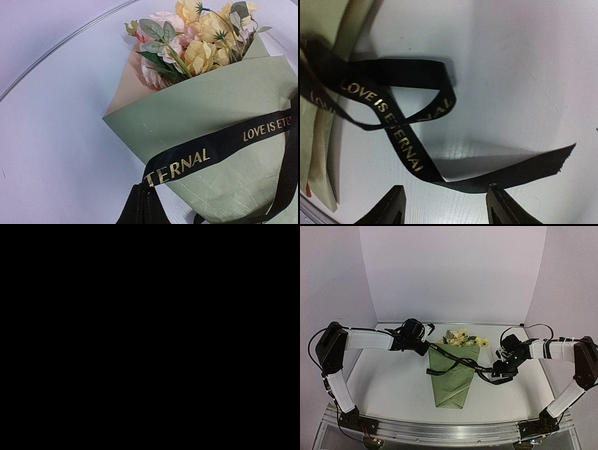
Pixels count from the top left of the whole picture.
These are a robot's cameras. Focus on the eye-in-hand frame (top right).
the ribbon near <393, 123> lateral side relative to the gripper:
Left
Image-frame vertical shift to point the fingers at the ribbon near <393, 123>:
Up
the ribbon near <393, 123> along-axis offset from fingertips:
2 inches
